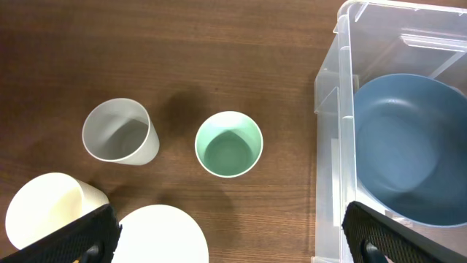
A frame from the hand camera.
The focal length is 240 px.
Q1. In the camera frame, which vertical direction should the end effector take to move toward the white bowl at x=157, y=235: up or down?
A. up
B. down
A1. B.

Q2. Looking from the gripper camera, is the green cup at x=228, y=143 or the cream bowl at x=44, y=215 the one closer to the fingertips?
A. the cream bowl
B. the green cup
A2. B.

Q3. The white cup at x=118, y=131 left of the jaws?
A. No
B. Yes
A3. B.

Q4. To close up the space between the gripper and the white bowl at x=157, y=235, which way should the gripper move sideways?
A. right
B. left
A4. B.

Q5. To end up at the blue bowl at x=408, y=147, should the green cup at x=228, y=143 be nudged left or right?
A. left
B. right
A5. B.

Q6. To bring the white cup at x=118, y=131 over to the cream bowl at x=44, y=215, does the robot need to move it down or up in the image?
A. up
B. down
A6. B.

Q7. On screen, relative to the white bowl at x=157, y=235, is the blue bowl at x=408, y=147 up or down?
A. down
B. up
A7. B.

